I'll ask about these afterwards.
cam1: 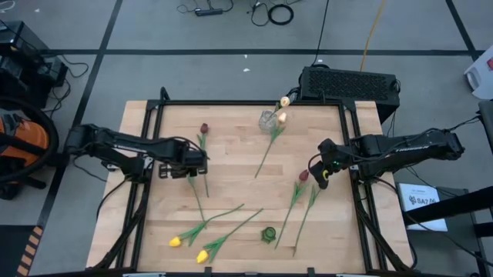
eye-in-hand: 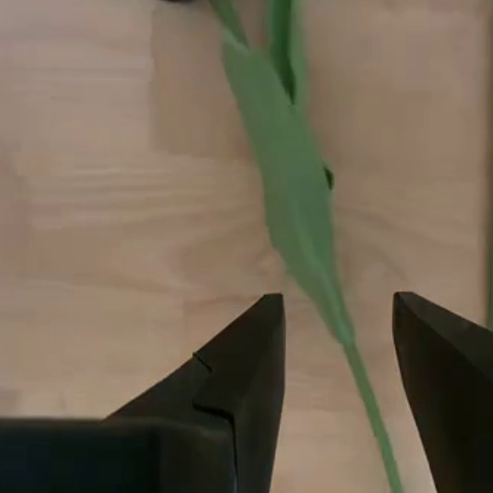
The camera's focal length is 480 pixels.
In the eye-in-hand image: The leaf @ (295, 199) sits 4.8 centimetres from the gripper's fingertips.
